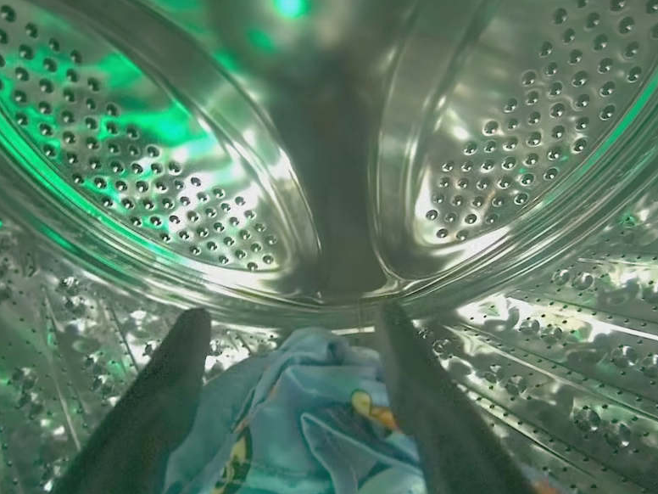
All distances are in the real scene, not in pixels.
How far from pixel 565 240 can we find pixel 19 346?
383mm

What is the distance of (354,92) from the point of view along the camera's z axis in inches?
10.83

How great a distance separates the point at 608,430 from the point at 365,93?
0.247 meters

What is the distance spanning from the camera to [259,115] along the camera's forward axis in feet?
0.938

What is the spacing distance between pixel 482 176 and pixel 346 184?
99mm

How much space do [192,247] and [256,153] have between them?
0.335ft

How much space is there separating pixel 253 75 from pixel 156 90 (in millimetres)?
70

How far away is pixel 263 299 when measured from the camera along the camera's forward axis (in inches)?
14.48

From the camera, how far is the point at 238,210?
1.085 ft

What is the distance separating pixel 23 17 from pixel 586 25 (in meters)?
0.352

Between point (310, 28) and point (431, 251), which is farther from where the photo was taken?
point (431, 251)

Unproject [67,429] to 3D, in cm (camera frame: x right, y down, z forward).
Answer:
(-16.1, 11.3, 24.4)

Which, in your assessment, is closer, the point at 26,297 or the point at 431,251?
the point at 26,297

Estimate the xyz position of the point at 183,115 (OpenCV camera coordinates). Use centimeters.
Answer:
(-10.5, -9.4, 28.9)

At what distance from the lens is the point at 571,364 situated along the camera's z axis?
0.893 ft

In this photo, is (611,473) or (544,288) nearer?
(611,473)

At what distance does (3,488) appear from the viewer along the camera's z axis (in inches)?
8.13

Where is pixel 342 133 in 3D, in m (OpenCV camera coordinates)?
(0.008, -0.080, 0.291)

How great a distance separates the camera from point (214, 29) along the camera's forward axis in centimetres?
25.3

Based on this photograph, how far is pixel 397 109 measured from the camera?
0.928ft

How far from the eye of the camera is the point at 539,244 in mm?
321
